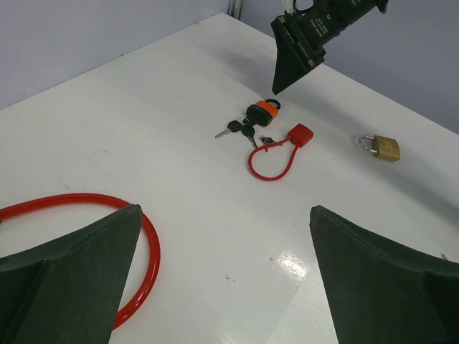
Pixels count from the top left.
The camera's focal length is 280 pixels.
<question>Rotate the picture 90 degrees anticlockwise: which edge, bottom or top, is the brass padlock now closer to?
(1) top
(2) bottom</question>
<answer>1</answer>
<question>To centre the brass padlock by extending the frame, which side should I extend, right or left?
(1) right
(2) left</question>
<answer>1</answer>
